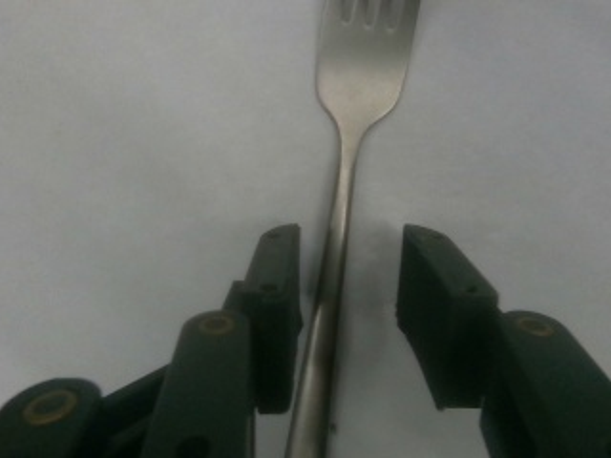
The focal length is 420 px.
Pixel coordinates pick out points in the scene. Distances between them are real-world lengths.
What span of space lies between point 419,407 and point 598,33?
0.11 metres

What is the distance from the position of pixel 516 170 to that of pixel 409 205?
3.1 centimetres

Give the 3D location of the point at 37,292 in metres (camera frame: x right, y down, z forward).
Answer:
(-0.077, 0.019, 0.120)

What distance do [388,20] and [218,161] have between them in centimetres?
5.8

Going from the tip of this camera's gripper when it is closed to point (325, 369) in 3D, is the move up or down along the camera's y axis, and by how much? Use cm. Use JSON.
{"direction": "down", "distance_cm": 2.8}

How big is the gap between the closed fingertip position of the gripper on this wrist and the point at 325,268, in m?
0.007

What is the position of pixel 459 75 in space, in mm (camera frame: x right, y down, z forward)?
(41, -41, 110)

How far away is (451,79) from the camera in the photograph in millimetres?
110

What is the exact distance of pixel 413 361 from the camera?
0.394 ft

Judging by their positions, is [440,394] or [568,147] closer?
[440,394]

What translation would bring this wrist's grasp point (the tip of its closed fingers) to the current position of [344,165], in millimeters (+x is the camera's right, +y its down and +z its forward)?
(0, -24, 0)

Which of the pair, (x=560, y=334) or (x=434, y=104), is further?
(x=434, y=104)

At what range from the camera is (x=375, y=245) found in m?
0.12

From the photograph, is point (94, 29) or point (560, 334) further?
point (94, 29)

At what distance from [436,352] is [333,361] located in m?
0.04

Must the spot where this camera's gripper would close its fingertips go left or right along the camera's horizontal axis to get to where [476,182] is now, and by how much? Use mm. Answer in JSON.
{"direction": "right", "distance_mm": 36}

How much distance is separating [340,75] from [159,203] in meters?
0.06

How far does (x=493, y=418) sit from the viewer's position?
0.07 metres

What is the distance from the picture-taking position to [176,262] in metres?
0.12

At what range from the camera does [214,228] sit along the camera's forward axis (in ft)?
0.38

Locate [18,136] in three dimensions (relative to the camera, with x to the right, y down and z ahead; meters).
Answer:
(-0.080, -0.026, 0.116)

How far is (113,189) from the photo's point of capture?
4.59 inches

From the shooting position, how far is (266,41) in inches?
4.37

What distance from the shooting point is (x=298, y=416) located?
0.10 metres

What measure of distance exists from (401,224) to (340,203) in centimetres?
1.8
